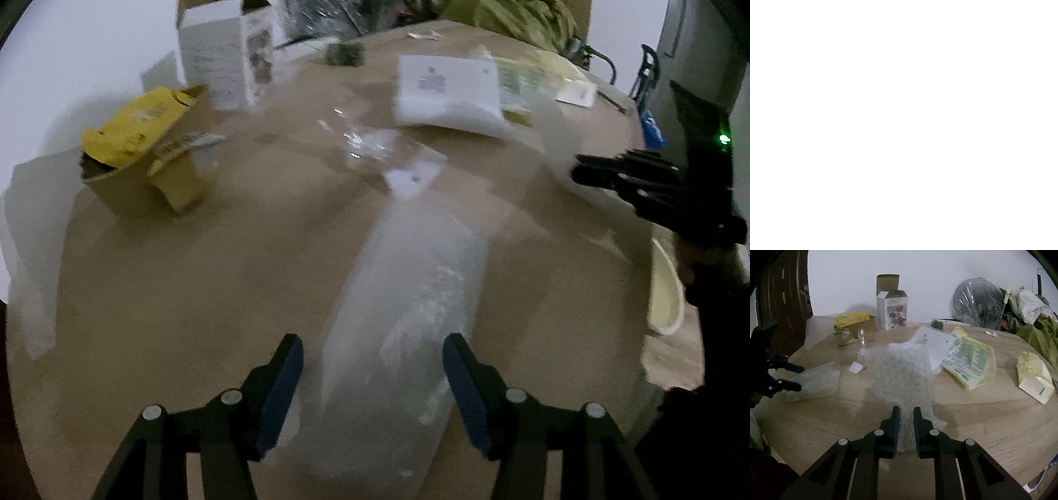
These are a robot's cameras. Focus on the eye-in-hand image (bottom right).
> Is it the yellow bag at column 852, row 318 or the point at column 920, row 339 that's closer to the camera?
The point at column 920, row 339.
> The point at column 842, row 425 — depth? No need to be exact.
135 millimetres.
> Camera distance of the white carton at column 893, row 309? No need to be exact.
360 millimetres.
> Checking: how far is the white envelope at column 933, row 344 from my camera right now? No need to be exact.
214 millimetres.
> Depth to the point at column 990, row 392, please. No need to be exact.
160 millimetres.
